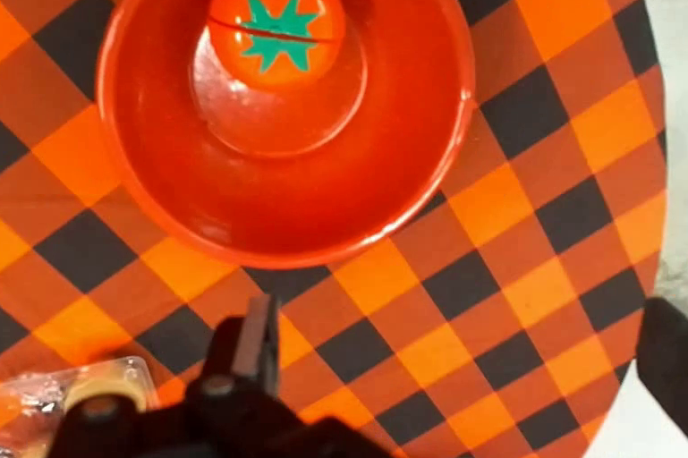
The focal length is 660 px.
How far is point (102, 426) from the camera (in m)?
0.103
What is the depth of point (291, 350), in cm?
41.6
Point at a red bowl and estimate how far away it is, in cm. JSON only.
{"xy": [278, 211], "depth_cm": 33.4}
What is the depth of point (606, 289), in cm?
42.5
